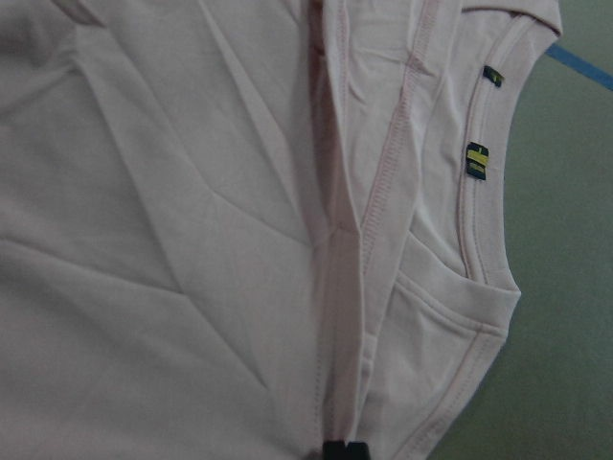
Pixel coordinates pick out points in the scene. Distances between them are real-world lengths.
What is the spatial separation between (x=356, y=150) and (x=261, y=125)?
4.3 centimetres

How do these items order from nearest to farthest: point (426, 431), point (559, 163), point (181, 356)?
point (181, 356), point (426, 431), point (559, 163)

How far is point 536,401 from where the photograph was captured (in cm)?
20.0

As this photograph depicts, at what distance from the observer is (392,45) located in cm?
21.6

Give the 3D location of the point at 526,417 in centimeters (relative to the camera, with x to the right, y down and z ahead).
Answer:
(9.7, 8.4, 19.6)

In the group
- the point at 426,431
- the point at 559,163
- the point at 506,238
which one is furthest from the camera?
the point at 559,163

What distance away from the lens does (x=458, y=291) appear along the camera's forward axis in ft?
0.650

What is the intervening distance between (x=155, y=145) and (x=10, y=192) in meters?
0.051

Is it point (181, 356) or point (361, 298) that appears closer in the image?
point (181, 356)

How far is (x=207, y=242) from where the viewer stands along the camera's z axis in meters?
0.169

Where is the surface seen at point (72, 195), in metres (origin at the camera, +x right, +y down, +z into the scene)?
(-0.084, -0.012, 0.157)

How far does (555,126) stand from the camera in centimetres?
23.9

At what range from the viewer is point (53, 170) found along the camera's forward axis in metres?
0.157

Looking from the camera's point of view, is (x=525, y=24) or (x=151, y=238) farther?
(x=525, y=24)

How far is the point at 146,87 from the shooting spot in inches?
6.86

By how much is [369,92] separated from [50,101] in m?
0.132

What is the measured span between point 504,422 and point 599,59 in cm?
21.6

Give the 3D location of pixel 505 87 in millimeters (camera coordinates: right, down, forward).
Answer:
(104, -74, 233)

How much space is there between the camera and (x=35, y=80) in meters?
0.162

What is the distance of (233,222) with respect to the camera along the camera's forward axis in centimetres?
17.4

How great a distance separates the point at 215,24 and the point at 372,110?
78mm

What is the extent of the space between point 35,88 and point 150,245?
71 mm
